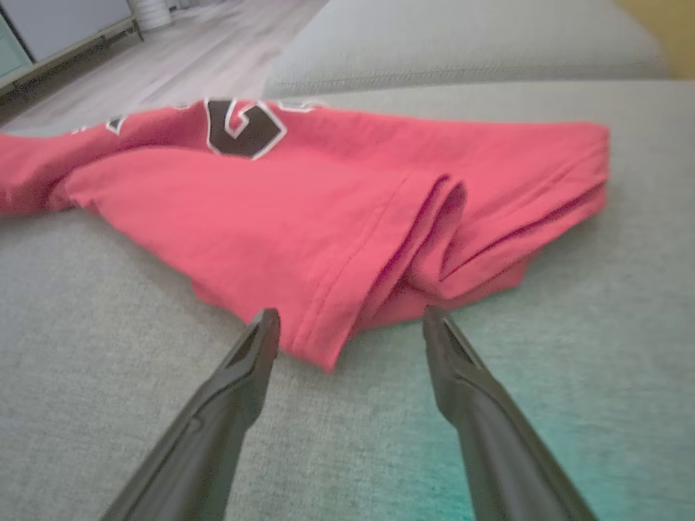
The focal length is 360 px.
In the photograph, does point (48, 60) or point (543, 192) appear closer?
point (543, 192)

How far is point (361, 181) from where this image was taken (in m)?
0.153

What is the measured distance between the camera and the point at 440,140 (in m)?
0.186

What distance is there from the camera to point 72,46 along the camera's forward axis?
206.2 centimetres

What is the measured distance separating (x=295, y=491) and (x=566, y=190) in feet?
0.494

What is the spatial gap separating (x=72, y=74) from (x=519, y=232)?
117.00 inches

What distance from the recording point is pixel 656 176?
0.597ft

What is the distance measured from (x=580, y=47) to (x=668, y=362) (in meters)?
0.464

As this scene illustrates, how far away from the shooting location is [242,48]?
202.7cm

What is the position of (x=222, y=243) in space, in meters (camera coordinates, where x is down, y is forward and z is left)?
(-0.007, 0.142, 0.050)

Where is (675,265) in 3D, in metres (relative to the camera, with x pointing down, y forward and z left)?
(0.002, 0.141, -0.132)

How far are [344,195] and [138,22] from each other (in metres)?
3.298

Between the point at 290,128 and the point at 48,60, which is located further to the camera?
the point at 48,60

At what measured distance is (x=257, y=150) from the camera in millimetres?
216

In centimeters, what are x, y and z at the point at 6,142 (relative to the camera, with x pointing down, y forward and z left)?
(-8.2, 24.2, 23.5)

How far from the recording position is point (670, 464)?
0.312 ft

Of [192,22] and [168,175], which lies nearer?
[168,175]

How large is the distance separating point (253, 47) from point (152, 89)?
59.9cm

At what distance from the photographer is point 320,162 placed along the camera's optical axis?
0.196m

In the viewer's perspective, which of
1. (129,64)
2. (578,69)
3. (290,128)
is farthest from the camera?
(129,64)

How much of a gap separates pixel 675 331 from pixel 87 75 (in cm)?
285.2

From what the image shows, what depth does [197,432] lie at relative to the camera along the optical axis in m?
0.064

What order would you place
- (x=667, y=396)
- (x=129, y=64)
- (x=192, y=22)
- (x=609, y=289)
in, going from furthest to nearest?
(x=192, y=22) > (x=129, y=64) > (x=609, y=289) > (x=667, y=396)
